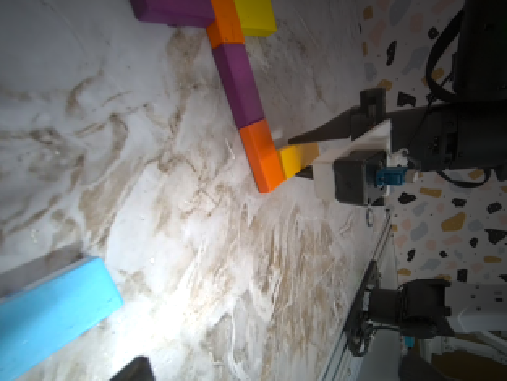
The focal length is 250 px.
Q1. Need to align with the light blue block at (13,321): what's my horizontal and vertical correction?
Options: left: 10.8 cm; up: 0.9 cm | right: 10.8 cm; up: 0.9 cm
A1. left: 10.8 cm; up: 0.9 cm

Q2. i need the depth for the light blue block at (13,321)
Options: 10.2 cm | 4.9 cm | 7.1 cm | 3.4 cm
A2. 10.2 cm

